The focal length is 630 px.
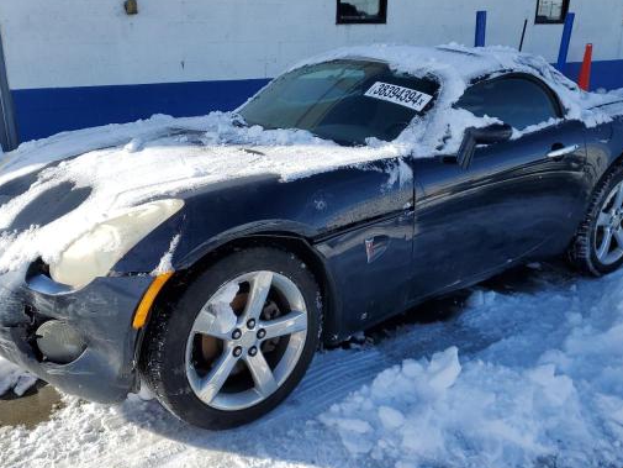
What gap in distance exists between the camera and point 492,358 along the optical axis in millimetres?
2992

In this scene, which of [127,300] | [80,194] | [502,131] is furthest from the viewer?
[502,131]

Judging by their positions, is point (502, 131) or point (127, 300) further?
point (502, 131)

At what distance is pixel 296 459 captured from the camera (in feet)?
7.74

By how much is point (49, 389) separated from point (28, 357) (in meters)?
0.54

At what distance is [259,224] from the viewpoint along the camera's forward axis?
233cm

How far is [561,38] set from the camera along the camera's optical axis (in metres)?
10.9

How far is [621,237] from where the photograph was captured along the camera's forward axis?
13.6 ft

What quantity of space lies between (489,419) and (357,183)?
3.57ft

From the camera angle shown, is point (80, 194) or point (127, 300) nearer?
point (127, 300)

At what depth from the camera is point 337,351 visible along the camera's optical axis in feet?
10.0

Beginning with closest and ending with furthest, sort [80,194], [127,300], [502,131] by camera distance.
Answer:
[127,300] → [80,194] → [502,131]

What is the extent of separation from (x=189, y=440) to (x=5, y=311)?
840 millimetres

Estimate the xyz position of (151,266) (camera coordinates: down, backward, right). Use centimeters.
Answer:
(11, -212, -54)

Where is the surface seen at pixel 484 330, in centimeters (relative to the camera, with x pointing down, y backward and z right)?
(50, -329, 90)

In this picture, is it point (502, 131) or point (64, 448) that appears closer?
point (64, 448)

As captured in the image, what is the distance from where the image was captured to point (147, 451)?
7.81 feet

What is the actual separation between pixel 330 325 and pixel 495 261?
115 cm

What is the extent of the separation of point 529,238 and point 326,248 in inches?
59.9

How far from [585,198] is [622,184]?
18.5 inches

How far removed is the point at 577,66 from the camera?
1175 cm

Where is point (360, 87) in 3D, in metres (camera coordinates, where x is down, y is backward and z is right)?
(-0.80, -3.38, 0.27)

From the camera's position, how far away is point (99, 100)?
22.6 ft
